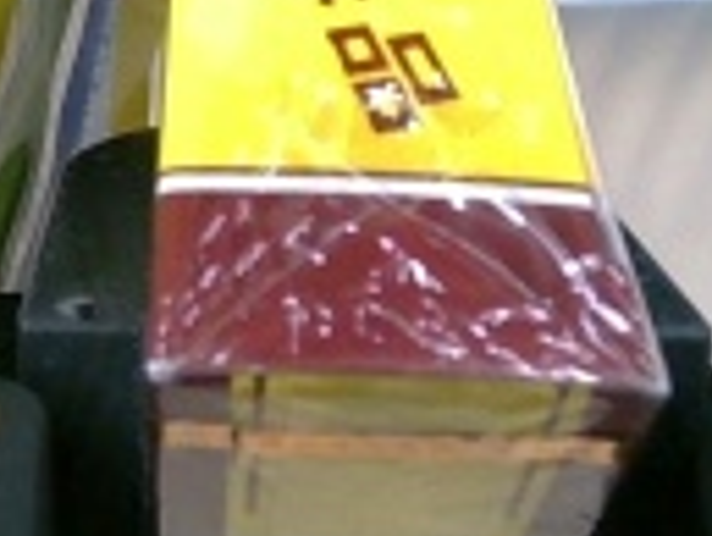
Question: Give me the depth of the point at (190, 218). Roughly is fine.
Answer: 3 inches

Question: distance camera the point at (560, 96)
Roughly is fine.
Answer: 3 inches

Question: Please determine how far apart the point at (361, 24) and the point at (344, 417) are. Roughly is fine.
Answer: 1 inch

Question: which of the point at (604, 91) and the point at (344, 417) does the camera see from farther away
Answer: the point at (604, 91)

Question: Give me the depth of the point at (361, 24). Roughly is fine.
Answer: 3 inches

